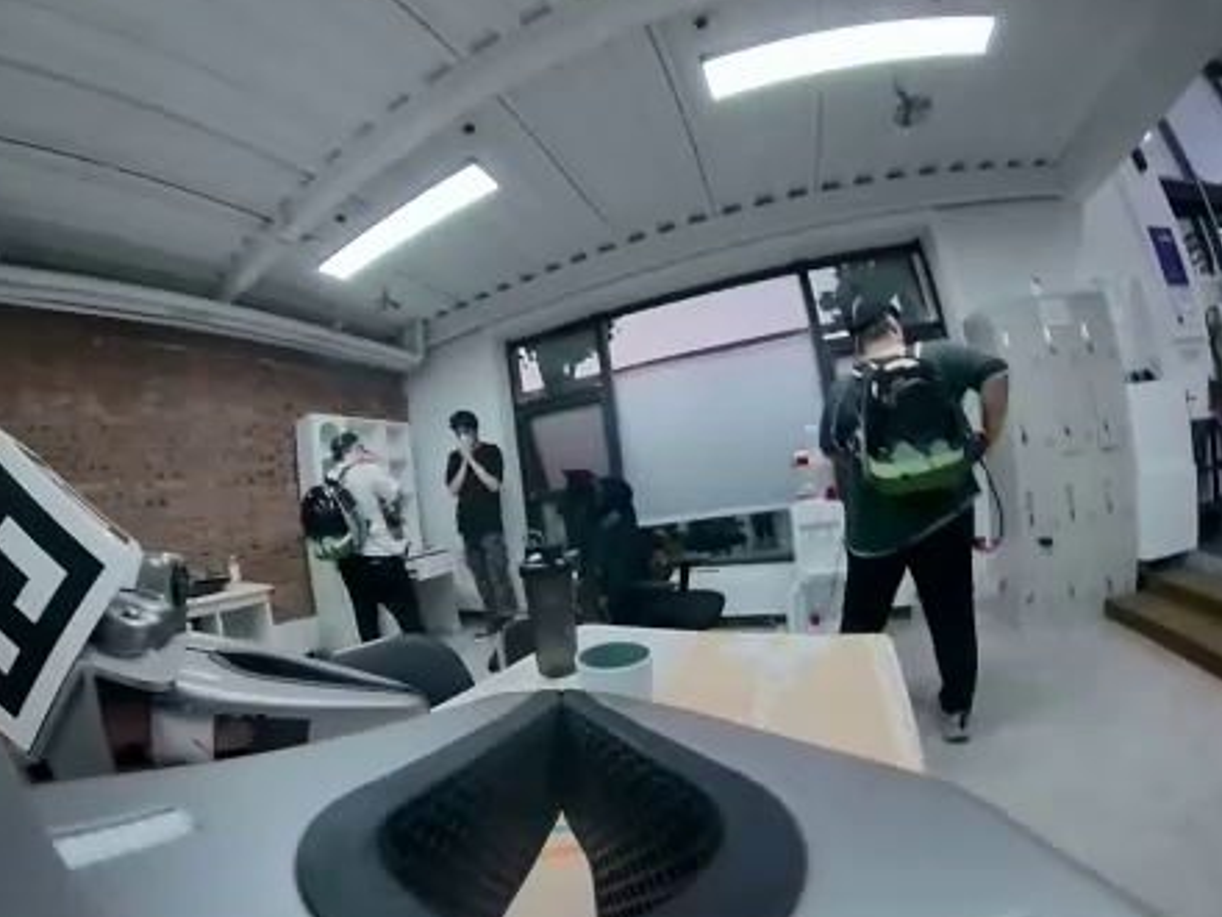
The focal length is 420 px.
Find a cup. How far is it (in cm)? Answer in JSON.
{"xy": [615, 671], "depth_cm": 38.2}
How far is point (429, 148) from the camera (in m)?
1.740
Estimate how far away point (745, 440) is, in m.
2.967
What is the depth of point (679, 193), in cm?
232.6
